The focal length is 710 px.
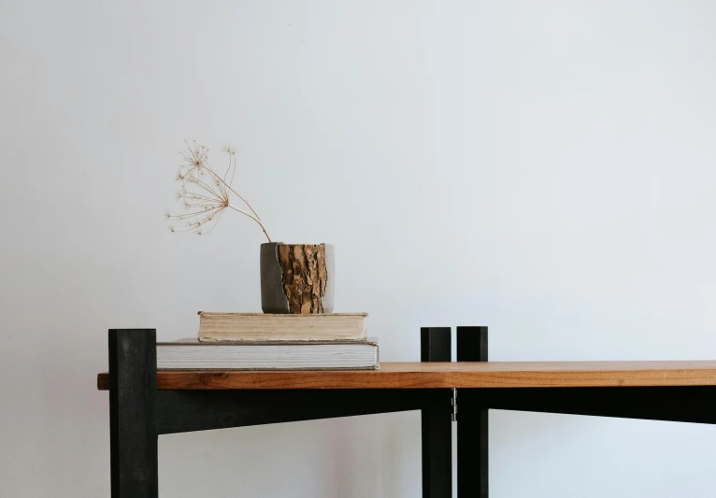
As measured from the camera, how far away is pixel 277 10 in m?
1.42

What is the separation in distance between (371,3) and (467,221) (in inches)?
19.2

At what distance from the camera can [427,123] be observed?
1450 millimetres

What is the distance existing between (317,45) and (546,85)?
0.48m

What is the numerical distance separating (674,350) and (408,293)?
1.86 feet

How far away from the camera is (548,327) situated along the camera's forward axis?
4.76 feet

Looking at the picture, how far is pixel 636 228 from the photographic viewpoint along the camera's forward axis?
149 centimetres

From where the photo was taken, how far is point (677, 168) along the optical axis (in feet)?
4.96

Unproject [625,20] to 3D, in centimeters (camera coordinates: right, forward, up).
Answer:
(57, 153, 49)

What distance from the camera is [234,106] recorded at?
139 cm

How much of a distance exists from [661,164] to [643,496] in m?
0.69

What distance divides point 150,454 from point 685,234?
3.96ft

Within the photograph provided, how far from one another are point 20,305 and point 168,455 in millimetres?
387

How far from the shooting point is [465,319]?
4.69ft

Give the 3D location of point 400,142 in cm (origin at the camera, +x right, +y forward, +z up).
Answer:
(9, 144, 21)

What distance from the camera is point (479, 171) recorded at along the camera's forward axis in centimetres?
146

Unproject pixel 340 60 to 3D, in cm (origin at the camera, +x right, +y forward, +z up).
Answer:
(-3, 143, 38)

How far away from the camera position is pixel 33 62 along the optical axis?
1.34 meters
